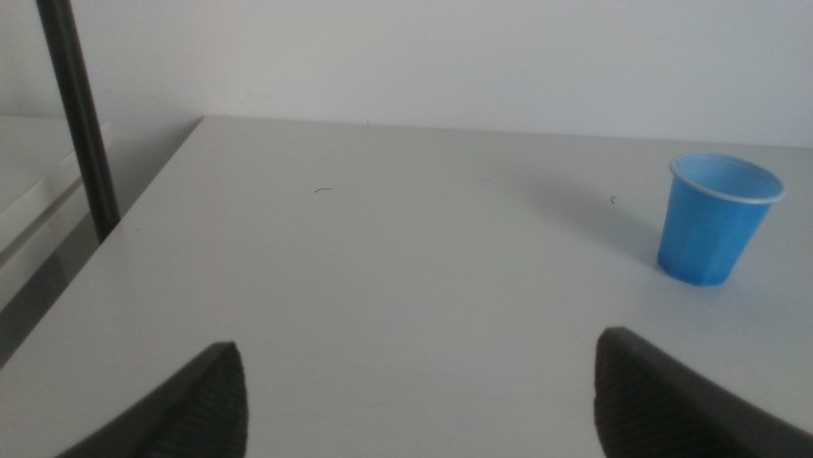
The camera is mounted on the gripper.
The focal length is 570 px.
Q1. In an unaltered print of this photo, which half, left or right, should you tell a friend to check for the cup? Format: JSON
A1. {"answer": "right"}

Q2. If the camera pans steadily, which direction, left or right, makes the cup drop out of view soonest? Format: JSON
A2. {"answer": "left"}

